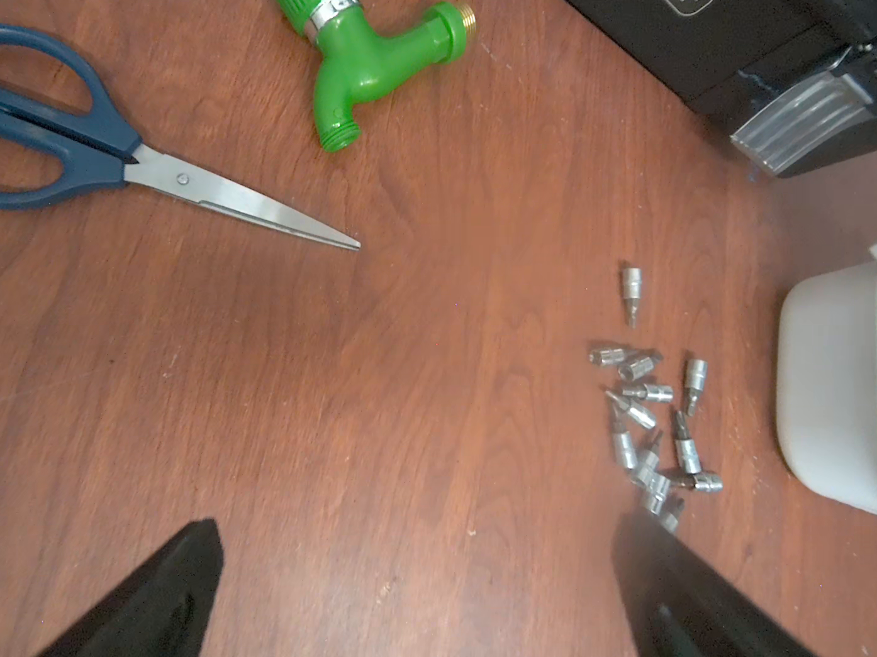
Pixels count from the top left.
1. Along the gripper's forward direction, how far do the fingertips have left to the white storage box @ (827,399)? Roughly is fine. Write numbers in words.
fourteen centimetres
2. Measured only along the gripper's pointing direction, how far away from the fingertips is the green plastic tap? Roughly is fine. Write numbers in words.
sixteen centimetres
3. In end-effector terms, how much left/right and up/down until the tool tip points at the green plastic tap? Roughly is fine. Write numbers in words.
left by two centimetres, then up by nine centimetres
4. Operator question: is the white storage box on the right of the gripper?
yep
